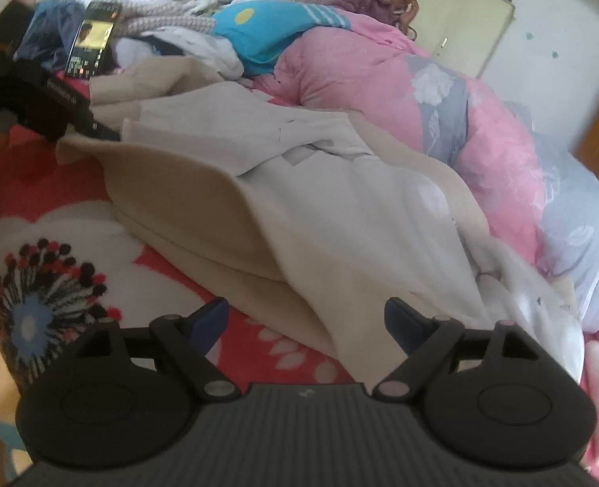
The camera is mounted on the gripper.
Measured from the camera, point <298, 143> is 16.4 inches away.
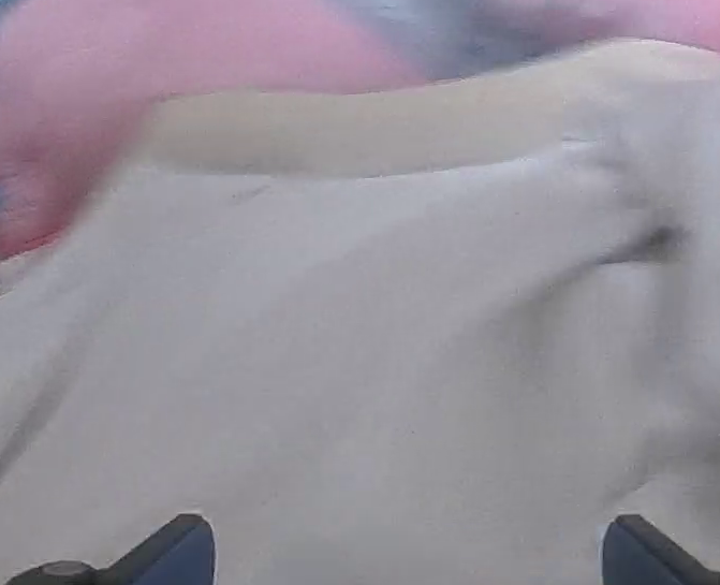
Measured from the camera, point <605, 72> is 19.6 inches away.
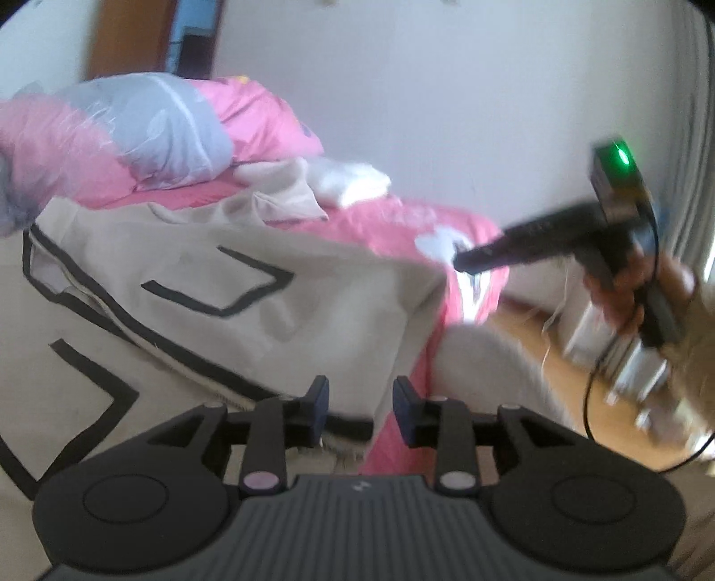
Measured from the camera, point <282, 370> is 9.3 inches away.
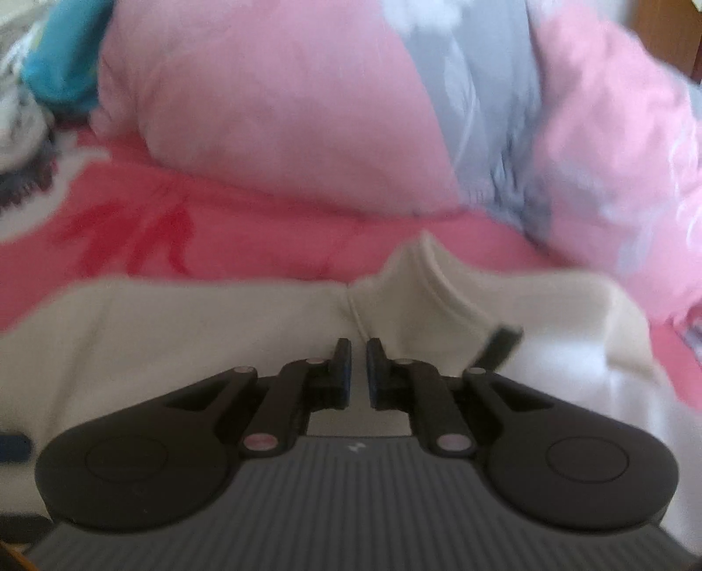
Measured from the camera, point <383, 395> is 3.7 inches away.
